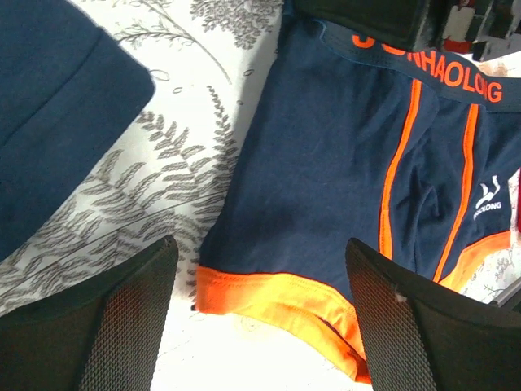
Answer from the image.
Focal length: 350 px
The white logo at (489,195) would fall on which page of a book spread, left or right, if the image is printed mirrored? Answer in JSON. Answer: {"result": "left"}
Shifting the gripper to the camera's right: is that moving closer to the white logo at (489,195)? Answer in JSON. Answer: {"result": "yes"}
